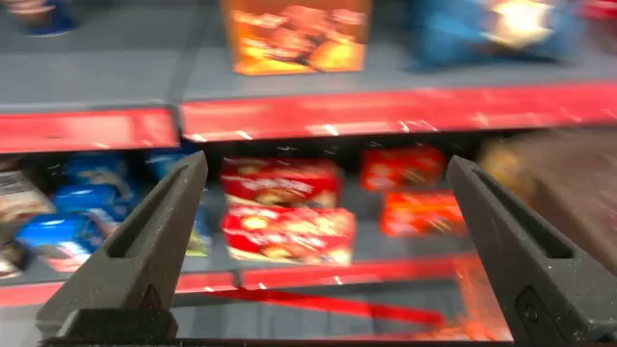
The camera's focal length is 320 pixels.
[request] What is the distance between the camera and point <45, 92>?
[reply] The camera's distance to point <45, 92> comes out to 33.6cm.
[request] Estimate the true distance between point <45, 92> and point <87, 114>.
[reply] Measured in 3D, the distance from point <45, 92> to point <87, 114> is 5.4cm.
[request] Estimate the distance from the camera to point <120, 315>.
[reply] The camera's distance to point <120, 315> comes out to 6.1cm.
